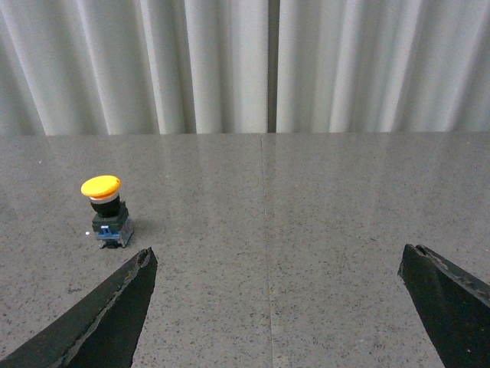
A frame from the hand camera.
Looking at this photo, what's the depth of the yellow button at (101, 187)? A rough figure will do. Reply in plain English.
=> Looking through the camera, the yellow button at (101, 187) is about 31cm away.
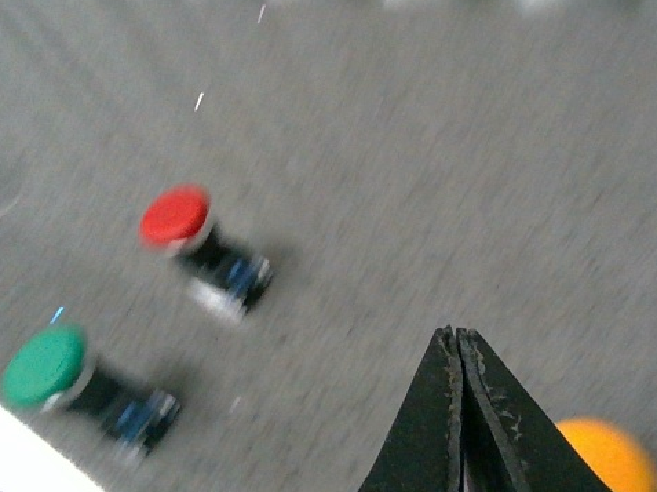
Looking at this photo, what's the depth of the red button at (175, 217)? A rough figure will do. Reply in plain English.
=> Looking through the camera, the red button at (175, 217) is about 28cm away.
